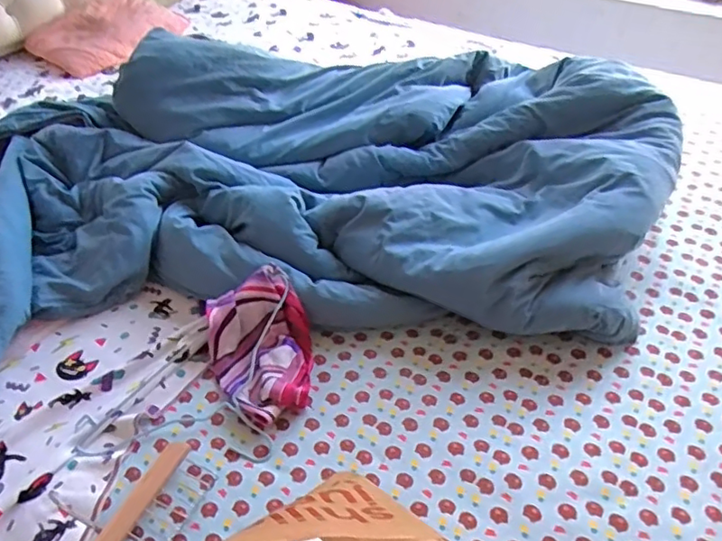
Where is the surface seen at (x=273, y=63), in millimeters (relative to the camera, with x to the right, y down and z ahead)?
(-192, -453, 1258)

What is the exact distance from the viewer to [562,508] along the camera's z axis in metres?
0.76

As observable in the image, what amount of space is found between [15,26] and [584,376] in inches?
69.84

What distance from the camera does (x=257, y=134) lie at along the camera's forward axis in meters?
1.18

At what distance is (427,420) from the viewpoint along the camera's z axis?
848 millimetres

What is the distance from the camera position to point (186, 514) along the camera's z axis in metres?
0.73

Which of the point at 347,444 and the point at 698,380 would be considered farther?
the point at 698,380

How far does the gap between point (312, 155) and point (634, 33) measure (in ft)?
5.17

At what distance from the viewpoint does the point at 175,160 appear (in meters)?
1.06

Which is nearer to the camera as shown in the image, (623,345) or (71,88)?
(623,345)

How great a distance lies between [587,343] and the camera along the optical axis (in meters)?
0.95

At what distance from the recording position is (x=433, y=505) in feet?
2.47

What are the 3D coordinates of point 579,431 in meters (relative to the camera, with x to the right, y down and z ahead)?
(0.300, 0.223, 0.843)

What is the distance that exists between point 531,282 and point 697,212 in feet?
1.66

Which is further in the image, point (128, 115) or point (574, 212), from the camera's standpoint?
point (128, 115)

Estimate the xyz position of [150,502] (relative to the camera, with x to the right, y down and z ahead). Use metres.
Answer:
(-0.267, 0.294, 0.721)

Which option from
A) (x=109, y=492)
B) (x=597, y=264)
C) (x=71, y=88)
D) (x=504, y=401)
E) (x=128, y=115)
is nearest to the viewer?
(x=109, y=492)

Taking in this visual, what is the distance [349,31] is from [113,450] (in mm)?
1467

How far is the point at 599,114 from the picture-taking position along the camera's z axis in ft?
3.83

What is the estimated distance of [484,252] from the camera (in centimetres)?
91.6

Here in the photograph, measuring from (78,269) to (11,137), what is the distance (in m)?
0.38

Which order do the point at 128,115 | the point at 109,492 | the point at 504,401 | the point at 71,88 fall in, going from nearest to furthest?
the point at 109,492, the point at 504,401, the point at 128,115, the point at 71,88

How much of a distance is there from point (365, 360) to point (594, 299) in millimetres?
352
